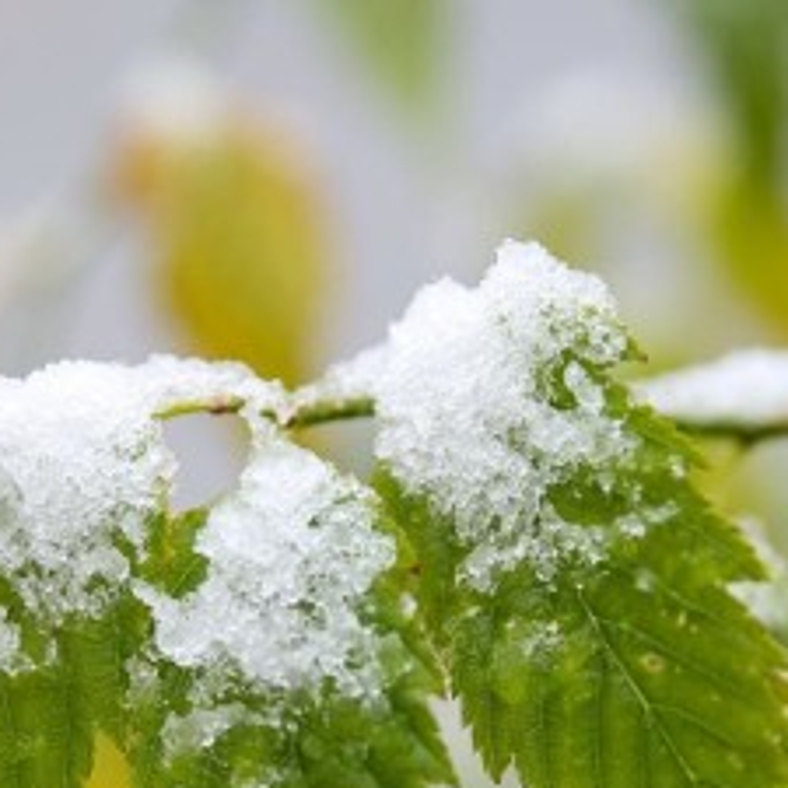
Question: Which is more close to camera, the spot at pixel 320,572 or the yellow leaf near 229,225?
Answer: spot at pixel 320,572

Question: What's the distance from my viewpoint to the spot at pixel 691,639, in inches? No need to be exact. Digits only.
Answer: 6

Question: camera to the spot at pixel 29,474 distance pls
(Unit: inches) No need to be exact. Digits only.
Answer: 6

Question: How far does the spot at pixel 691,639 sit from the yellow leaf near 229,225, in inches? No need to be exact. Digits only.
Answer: 5

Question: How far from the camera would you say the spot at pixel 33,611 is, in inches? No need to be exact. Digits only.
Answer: 6

